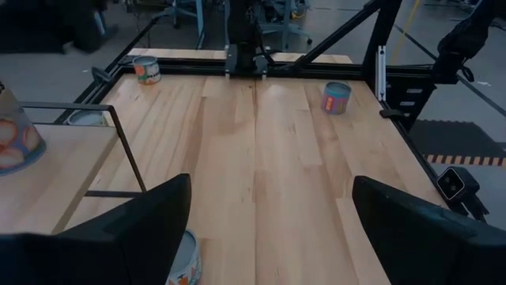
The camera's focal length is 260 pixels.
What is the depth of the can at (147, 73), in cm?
71.9
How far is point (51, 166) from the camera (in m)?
0.276
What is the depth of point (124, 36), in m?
3.383
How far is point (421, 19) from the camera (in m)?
4.147
